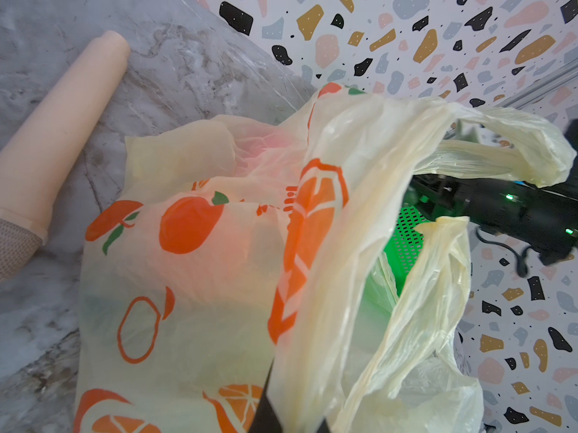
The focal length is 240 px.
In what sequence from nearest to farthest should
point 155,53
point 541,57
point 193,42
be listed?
point 155,53, point 193,42, point 541,57

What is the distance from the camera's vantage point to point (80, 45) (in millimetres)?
254

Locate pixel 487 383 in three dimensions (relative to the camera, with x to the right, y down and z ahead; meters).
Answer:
(0.521, 0.411, 0.608)

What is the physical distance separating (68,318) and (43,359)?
0.085ft

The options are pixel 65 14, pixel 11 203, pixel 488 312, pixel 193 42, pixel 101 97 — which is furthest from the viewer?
pixel 488 312

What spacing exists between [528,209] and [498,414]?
2.072 feet

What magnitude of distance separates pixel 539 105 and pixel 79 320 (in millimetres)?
977

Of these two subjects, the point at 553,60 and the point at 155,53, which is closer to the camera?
the point at 155,53

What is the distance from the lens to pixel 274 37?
0.466m

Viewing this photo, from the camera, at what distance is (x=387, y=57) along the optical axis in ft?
1.713

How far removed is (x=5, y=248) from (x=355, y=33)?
21.95 inches

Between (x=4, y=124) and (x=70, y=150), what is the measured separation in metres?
0.056

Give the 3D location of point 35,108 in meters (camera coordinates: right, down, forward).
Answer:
(-0.194, -0.077, 0.193)

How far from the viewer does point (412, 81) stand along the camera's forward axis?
580 millimetres

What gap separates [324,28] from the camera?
46.0 centimetres

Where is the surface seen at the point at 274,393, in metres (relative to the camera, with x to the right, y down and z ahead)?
(-0.004, 0.045, 0.065)

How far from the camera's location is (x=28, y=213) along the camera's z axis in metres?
0.157

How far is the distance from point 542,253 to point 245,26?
536 mm

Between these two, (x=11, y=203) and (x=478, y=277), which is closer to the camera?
(x=11, y=203)

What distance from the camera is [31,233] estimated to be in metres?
0.156

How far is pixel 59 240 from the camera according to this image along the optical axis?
0.192 m

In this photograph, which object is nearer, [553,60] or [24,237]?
[24,237]

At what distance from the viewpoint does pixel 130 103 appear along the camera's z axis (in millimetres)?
266
